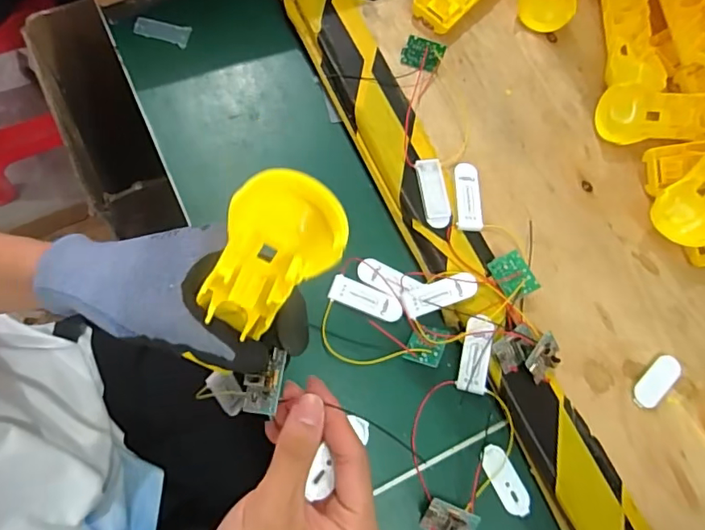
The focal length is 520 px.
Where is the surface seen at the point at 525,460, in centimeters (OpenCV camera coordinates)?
(12.6, 14.3, 40.0)

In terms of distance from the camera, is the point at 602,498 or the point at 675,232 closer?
the point at 602,498

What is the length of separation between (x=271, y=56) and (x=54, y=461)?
370mm

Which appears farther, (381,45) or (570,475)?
(381,45)

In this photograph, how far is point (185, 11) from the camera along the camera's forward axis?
0.457 meters

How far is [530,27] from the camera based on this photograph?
50.2 centimetres

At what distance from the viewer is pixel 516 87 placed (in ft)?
1.582

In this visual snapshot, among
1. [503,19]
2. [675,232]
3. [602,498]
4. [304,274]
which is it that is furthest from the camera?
[503,19]

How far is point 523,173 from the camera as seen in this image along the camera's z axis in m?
0.458

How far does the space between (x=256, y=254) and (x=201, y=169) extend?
0.642 feet

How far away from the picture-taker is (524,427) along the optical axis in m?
0.396

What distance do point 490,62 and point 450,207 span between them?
15.7cm

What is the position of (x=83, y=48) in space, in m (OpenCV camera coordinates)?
(-0.378, -0.304, 0.693)

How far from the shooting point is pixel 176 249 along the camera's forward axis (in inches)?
10.97

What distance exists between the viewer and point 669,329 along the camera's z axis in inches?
17.27

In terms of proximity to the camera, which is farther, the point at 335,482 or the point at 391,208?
the point at 391,208

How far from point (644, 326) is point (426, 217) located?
194 millimetres

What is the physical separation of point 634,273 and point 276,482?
343 mm

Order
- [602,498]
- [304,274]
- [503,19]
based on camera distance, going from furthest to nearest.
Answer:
[503,19] → [602,498] → [304,274]

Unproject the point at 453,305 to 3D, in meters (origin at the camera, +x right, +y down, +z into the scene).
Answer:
(0.077, 0.031, 0.416)

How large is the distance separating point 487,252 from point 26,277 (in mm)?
332

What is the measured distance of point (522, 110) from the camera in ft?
1.569

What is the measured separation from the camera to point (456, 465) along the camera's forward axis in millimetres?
391
